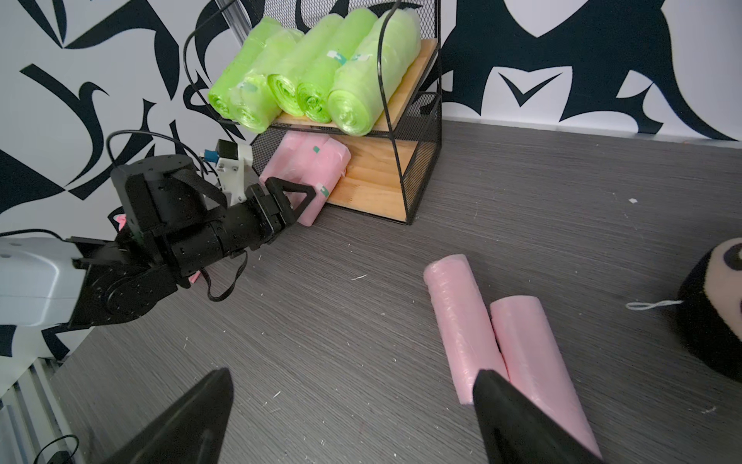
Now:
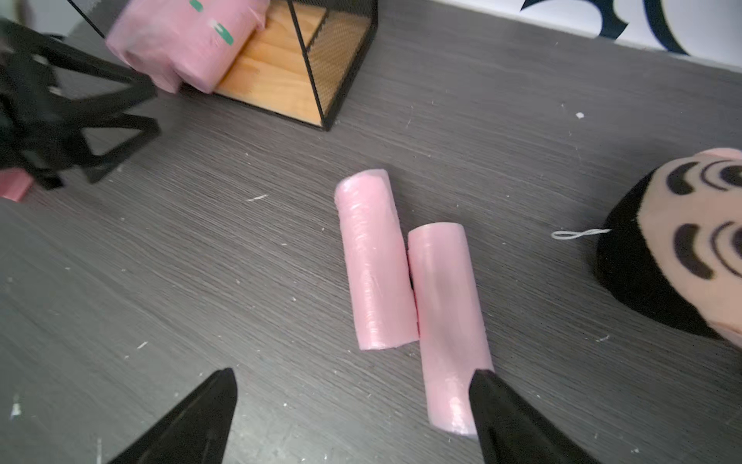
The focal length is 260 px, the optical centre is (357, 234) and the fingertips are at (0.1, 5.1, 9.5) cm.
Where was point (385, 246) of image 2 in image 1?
[473, 315]
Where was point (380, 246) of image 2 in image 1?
[468, 315]
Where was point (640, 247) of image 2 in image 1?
[715, 318]
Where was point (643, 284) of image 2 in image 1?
[731, 354]
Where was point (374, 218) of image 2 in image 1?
[460, 293]
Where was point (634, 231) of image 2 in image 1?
[705, 302]
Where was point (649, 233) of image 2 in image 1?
[717, 304]
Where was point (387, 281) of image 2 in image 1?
[477, 344]
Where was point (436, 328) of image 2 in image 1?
[528, 387]
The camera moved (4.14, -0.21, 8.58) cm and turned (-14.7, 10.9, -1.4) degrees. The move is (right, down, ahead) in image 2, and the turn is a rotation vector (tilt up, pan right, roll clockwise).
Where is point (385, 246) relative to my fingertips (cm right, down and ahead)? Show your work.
Match in image 1: (473, 315)
Lens distortion: small
Corrected for the turn = (473, 315) rotated by (14.7, -10.9, 1.4) degrees = (413, 245)
Parallax in x = 413 - 385 = 28 px
Pixels from centre = 413 - 357 = 56 px
Depth = (focal length · move right - pixels from centre · move ahead) / parallax = (260 · 4.14 - 56 · 8.58) / 28 = (1076.4 - 480.48) / 28 = 595.92 / 28 = 21.3 cm
Right of the camera = (x - centre x) · depth / focal length = (385 - 357) · 21.3 / 260 = 2.3 cm
Down from the camera = (y - centre y) · depth / focal length = (246 - 234) · 21.3 / 260 = 1.0 cm
From the fingertips = (right, down, depth) - fingertips = (2.3, 1.0, 21.3) - (0.1, 5.1, 9.5) = (2.2, -4.1, 11.8) cm
Between the fingers? no
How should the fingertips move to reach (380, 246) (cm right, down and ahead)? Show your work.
Match in image 1: (468, 315)
Lens distortion: small
Corrected for the turn = (468, 315) rotated by (14.7, -10.9, 1.4) degrees = (409, 245)
Parallax in x = 409 - 380 = 29 px
Pixels from centre = 409 - 357 = 52 px
Depth = (focal length · move right - pixels from centre · move ahead) / parallax = (260 · 4.14 - 52 · 8.58) / 29 = (1076.4 - 446.16) / 29 = 630.24 / 29 = 21.7 cm
Right of the camera = (x - centre x) · depth / focal length = (380 - 357) · 21.7 / 260 = 1.9 cm
Down from the camera = (y - centre y) · depth / focal length = (246 - 234) · 21.7 / 260 = 1.0 cm
From the fingertips = (right, down, depth) - fingertips = (1.9, 1.0, 21.7) - (0.1, 5.1, 9.5) = (1.8, -4.1, 12.2) cm
Between the fingers? no
